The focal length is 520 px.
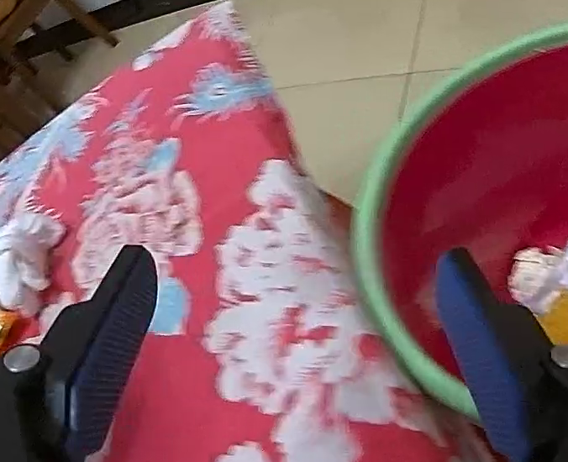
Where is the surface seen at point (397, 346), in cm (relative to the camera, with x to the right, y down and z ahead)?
(5.2, 5.6, 23.6)

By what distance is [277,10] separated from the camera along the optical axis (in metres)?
1.47

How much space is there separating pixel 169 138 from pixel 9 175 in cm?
24.1

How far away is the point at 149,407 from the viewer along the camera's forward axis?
10.39 inches

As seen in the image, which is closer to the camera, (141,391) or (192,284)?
(141,391)

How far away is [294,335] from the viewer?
246 millimetres

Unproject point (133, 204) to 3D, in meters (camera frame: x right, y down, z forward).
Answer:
(-0.108, -0.017, 0.362)

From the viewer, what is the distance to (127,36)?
1.91m

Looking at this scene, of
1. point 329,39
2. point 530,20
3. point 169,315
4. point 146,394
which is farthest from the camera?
point 329,39

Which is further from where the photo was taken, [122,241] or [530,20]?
[530,20]

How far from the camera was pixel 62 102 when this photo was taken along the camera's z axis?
6.223 ft

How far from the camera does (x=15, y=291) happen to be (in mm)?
331

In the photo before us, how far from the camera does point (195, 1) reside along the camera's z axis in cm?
173.1

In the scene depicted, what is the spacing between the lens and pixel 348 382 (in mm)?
221

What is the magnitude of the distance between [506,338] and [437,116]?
0.818 feet

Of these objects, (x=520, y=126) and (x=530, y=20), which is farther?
(x=530, y=20)

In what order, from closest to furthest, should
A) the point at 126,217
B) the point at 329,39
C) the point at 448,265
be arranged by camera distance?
the point at 448,265 → the point at 126,217 → the point at 329,39

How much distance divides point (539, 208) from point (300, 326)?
26.9cm

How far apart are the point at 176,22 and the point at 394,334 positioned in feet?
5.79

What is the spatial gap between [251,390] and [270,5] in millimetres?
1484

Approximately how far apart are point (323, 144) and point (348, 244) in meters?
0.84

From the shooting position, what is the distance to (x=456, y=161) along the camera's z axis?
0.34 metres

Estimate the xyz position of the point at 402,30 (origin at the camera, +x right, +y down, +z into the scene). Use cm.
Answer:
(28.7, -47.6, 115.3)
